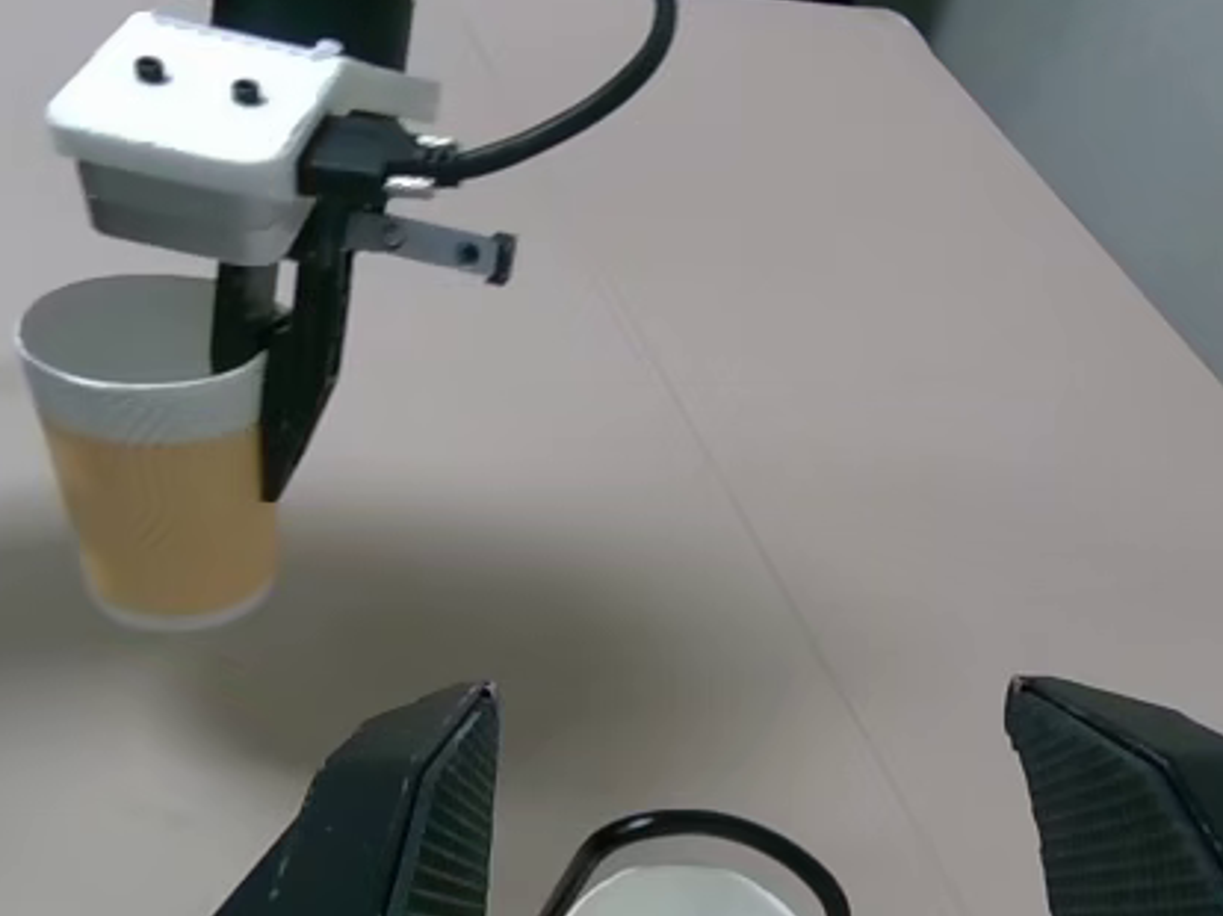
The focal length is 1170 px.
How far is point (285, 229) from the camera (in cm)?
24.5
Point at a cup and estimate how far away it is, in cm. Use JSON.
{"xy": [152, 435], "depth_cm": 29.1}
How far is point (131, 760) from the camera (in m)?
0.370
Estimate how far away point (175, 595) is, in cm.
33.4
